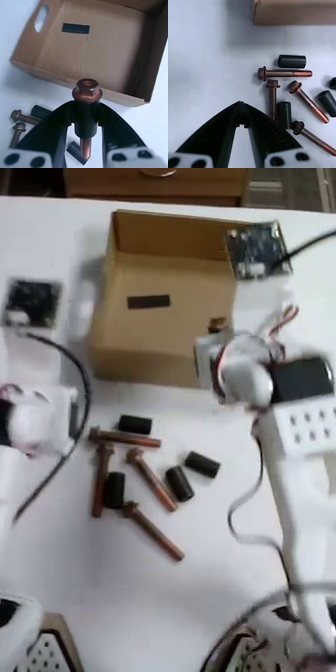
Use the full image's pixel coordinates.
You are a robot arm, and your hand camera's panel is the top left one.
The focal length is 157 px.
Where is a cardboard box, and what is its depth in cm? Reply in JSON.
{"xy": [92, 52], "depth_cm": 27.7}
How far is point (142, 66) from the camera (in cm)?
26.7
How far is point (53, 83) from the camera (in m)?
0.27
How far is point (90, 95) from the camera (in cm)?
11.4
